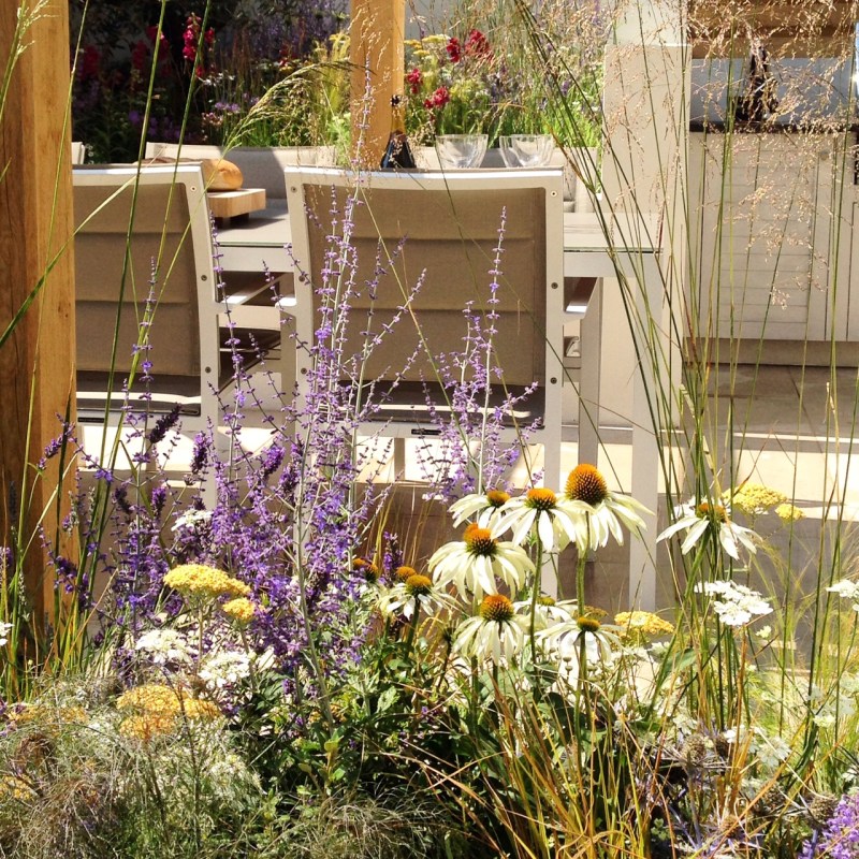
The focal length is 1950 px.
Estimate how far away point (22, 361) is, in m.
2.962
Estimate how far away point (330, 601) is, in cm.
273.9
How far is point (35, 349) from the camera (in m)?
2.950
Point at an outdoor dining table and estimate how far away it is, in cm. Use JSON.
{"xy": [580, 262], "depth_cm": 395.3}
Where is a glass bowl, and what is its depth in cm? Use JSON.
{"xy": [461, 150], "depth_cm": 473.8}
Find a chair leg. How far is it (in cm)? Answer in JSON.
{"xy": [590, 379], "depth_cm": 453.4}
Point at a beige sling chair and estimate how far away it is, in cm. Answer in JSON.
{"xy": [125, 289], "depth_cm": 400.0}
